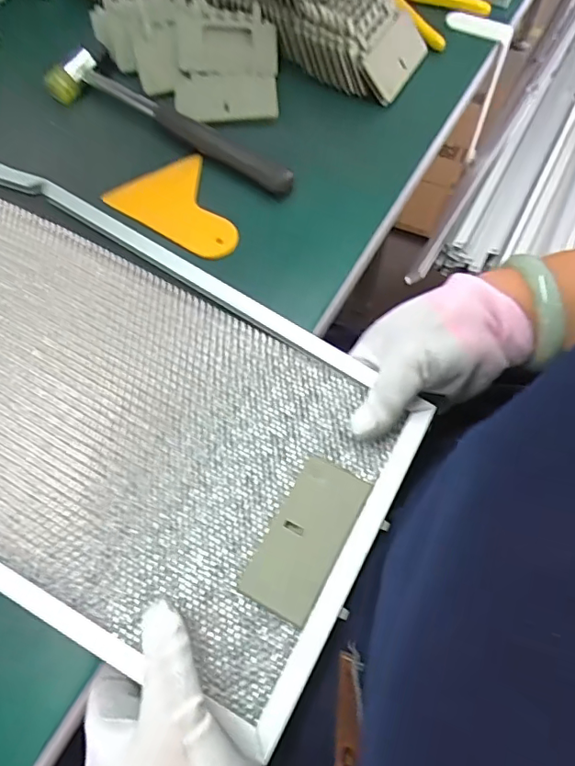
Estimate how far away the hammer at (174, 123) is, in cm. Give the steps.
Opposite edges: (51, 68), (293, 174)
Physical size across the view ≈ 21.8 cm
Size in pixels = √((293 - 51)² + (174 - 68)²) = 264 px
Focal length ≈ 530 px
Distance from the camera = focal length × physical size / size in pixels = 530 × 21.8 / 264 = 43.8 cm
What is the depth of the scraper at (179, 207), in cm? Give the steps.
Opposite edges: (168, 164), (216, 260)
Physical size across the view ≈ 8.3 cm
Size in pixels = √((216 - 168)² + (260 - 164)²) = 107 px
Distance from the camera = focal length × physical size / size in pixels = 530 × 8.3 / 107 = 41.1 cm
